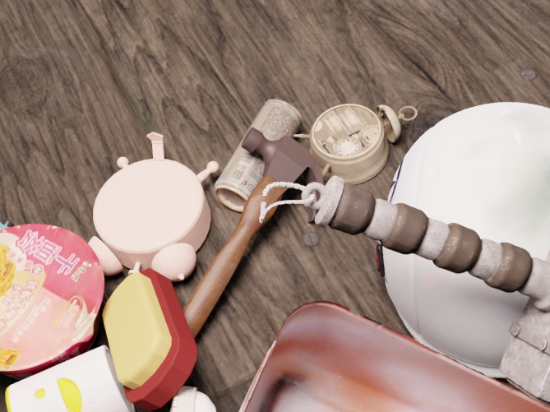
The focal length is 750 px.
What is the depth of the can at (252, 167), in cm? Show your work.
Edges: (290, 103), (221, 203)
True size: about 14.3 cm
Size in pixels = sqrt((290 - 221)^2 + (203 - 103)^2) = 121 px
Distance from the camera = focal length * true size / size in pixels = 750 * 14.3 / 121 = 88.6 cm
